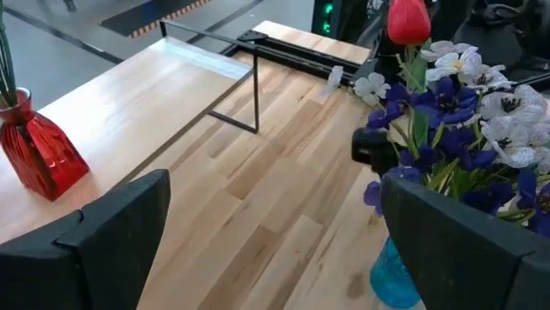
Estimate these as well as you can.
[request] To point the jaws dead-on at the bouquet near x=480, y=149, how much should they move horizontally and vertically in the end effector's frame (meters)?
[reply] 0.134 m to the right / 0.024 m down.
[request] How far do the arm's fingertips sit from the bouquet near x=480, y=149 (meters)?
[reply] Around 0.163 m.
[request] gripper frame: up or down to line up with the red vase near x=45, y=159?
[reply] Down.
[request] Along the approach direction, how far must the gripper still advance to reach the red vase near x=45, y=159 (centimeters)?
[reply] Around 19.5 cm.
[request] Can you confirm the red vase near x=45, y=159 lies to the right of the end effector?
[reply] No.
